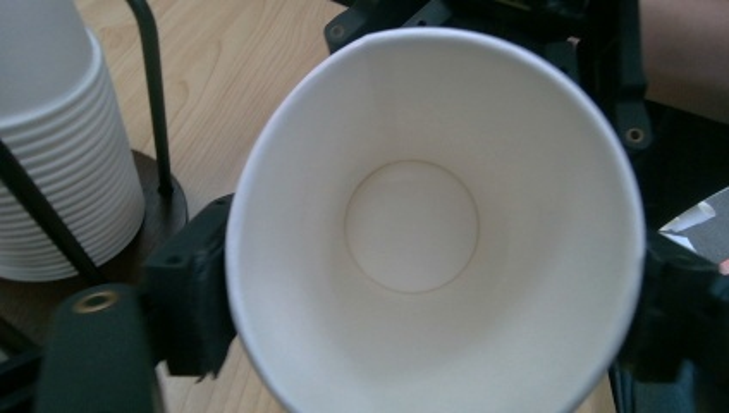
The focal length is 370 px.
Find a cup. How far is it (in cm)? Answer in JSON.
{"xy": [422, 226], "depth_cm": 12.1}
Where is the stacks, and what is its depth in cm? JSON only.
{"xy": [61, 172], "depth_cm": 13.5}
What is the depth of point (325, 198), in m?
0.095
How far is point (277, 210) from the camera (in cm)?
7.6
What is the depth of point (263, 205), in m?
0.071
